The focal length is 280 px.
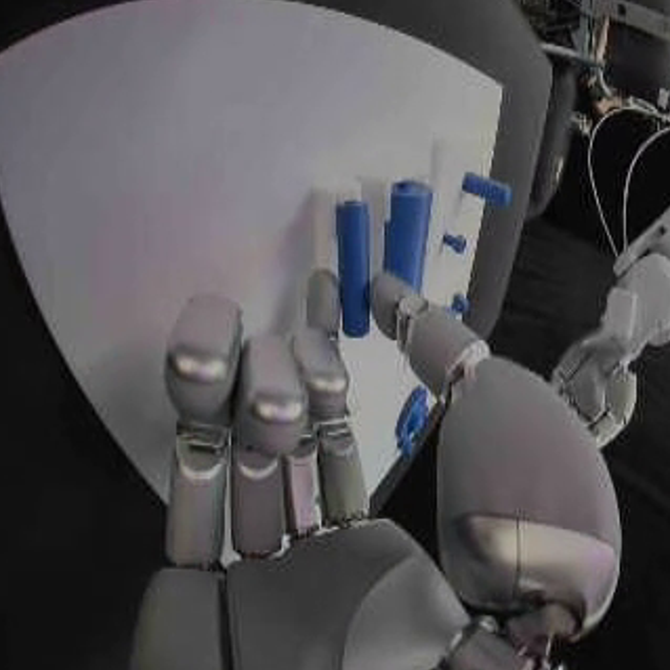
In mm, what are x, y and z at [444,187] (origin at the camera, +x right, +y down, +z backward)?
(86, -97, -208)

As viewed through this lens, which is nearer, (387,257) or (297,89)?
(297,89)

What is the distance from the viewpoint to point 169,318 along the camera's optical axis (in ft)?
0.323

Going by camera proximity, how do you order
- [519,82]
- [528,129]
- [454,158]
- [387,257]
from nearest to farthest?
[387,257] → [454,158] → [519,82] → [528,129]

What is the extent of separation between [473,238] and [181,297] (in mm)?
322

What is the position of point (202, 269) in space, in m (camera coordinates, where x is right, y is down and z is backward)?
(-0.051, -0.020, -0.103)

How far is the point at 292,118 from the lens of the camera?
0.351ft

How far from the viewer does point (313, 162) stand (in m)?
0.123

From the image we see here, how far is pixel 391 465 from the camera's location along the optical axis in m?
0.378

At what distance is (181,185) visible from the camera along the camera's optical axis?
0.086m

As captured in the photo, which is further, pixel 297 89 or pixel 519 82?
pixel 519 82

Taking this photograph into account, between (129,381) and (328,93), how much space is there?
126 mm

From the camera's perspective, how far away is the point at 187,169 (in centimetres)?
8.6

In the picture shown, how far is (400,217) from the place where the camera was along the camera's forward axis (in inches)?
5.68

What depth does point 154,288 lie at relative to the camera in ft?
0.298

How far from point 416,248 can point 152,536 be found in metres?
0.192

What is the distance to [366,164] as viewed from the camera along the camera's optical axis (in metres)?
0.145

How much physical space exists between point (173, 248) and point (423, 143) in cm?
16.3

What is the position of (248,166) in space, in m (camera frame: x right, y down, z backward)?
(-0.034, -0.052, -0.102)

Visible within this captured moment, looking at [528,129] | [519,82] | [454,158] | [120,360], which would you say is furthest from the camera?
[528,129]

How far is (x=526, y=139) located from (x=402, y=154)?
41.0 centimetres

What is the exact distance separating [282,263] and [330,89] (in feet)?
0.226

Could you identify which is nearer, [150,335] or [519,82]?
[150,335]
